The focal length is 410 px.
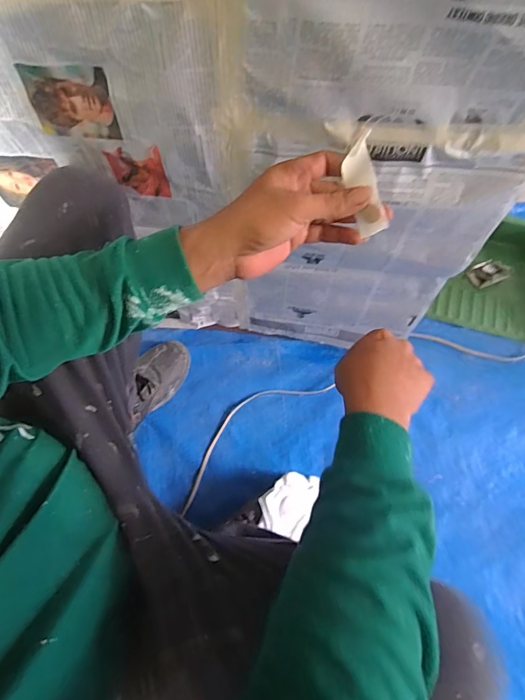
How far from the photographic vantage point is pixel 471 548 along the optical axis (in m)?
0.795

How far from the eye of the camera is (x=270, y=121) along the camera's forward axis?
1.366 feet

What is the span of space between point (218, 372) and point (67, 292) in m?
0.576

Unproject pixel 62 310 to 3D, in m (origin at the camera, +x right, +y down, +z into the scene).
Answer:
(-0.175, -0.035, 0.343)

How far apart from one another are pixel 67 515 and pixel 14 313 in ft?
0.564

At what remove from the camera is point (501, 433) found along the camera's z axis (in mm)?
887

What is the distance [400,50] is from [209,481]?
728 mm

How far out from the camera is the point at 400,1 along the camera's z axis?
1.016 feet

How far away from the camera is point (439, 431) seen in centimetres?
87.9

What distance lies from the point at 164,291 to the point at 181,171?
0.683 ft

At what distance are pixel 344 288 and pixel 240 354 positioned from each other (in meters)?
0.305

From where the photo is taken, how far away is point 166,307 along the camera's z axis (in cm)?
37.4

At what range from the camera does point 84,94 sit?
39.9 cm

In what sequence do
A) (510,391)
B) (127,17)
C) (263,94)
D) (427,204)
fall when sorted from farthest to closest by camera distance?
(510,391)
(427,204)
(263,94)
(127,17)

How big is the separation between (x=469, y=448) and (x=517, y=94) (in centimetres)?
68.0

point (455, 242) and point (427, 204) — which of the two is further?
point (455, 242)

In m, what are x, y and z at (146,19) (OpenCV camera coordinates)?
(-0.099, -0.276, 0.329)

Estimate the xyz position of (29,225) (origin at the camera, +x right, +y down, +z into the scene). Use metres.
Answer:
(-0.258, -0.136, 0.428)

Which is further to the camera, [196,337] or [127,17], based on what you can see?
[196,337]

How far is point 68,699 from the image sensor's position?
247mm

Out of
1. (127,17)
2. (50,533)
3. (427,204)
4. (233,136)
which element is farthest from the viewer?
(427,204)

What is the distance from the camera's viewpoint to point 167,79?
372 mm

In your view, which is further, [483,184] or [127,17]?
[483,184]
